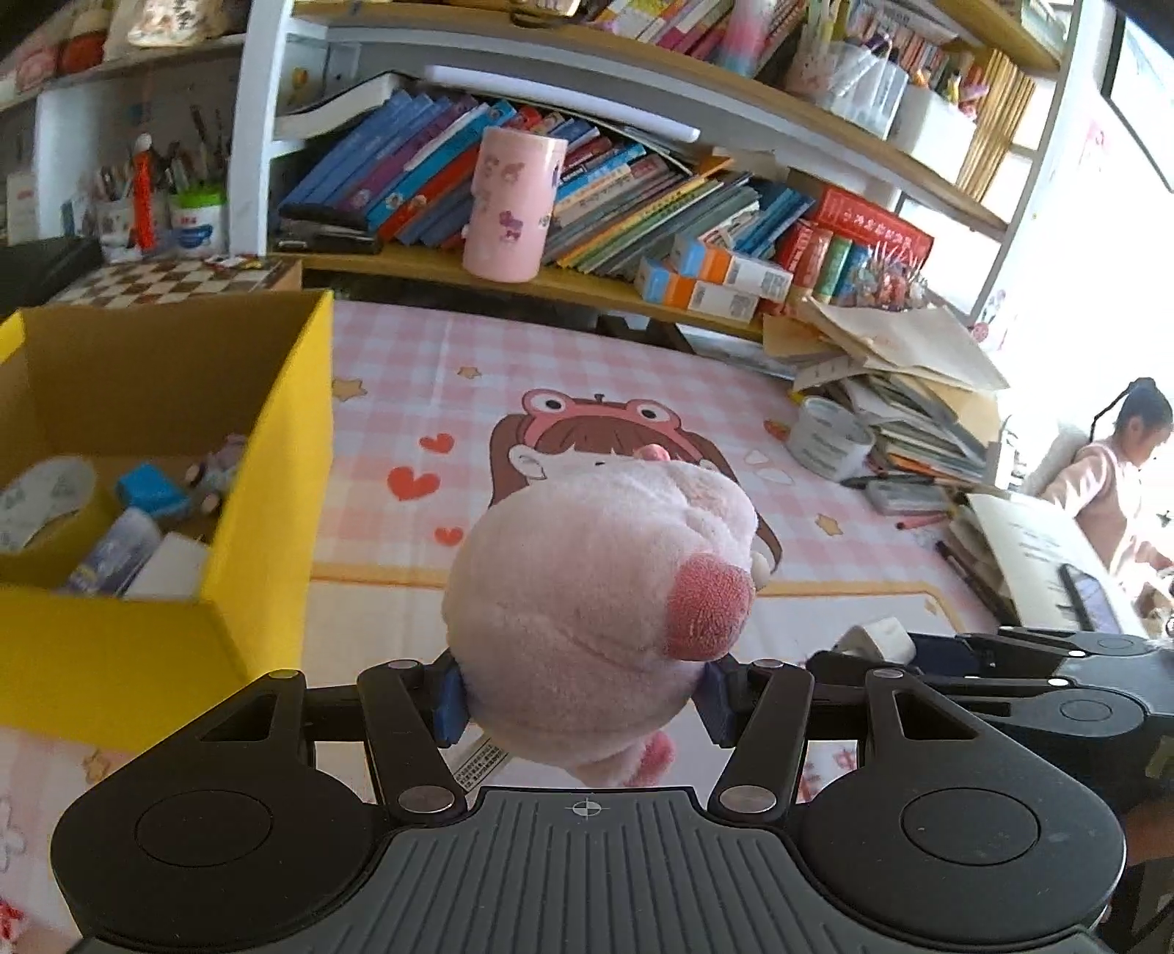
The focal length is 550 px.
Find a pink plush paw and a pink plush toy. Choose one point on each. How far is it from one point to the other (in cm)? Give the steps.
Pink plush paw: pixel (711, 597), depth ≈ 9.9 cm
Pink plush toy: pixel (593, 591), depth ≈ 10.1 cm
Offset in the image plane ≈ 2.2 cm
Depth offset = 10.1 - 9.9 = 0.2 cm
Distance = √(offset in the image plane² + depth offset²) = √(2.2² + 0.2²) = 2.2 cm
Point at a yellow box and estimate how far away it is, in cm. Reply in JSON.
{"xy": [152, 382], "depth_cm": 24.6}
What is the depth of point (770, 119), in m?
0.496
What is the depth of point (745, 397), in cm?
55.4
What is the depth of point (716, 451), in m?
0.453
